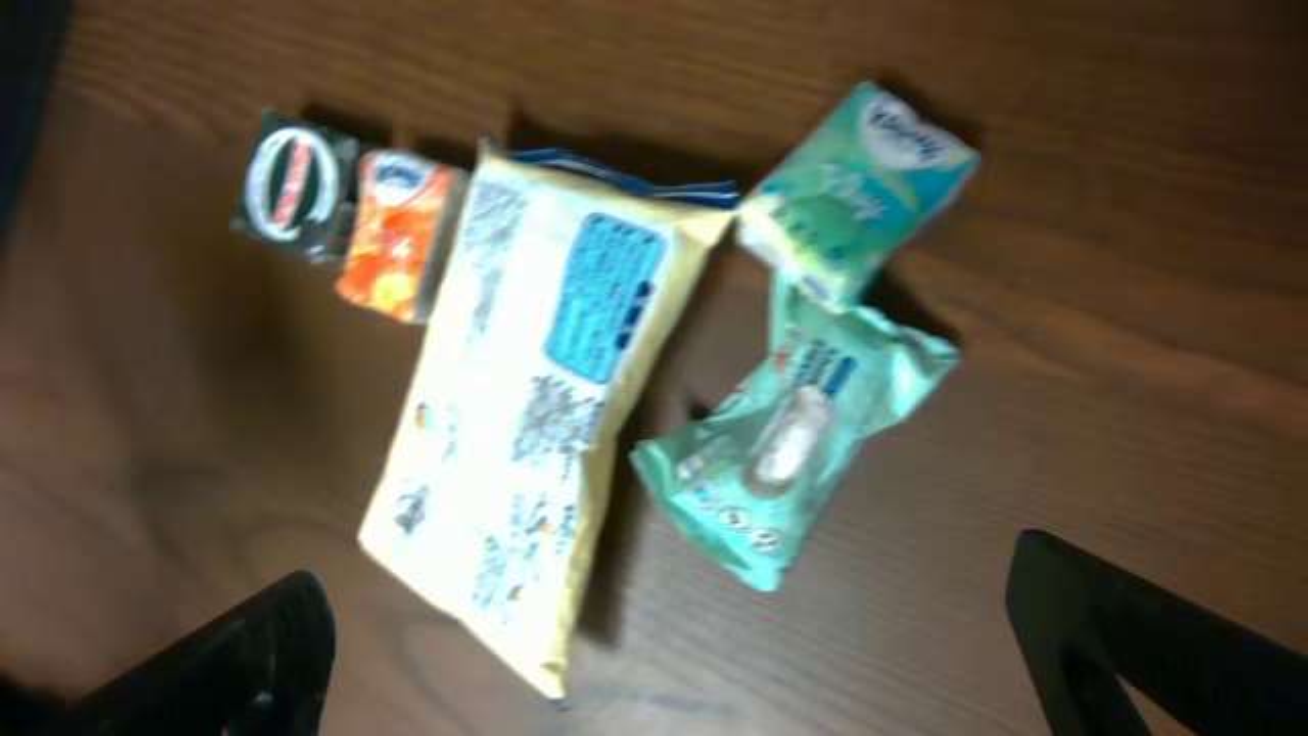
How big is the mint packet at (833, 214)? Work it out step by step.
True size ≈ 7.3 cm
Opposite edges: (780, 272), (921, 122)
Size in pixels = √((921 - 780)² + (272 - 122)²) = 206 px
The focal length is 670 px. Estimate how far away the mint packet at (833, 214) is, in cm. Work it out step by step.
Depth = focal length · true size / size in pixels = 670 · 7.3 / 206 = 23.7 cm
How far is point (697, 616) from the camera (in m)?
0.292
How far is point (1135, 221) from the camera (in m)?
0.237
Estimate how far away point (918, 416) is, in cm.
26.1
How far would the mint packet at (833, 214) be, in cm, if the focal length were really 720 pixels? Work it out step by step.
Depth = focal length · true size / size in pixels = 720 · 7.3 / 206 = 25.5 cm
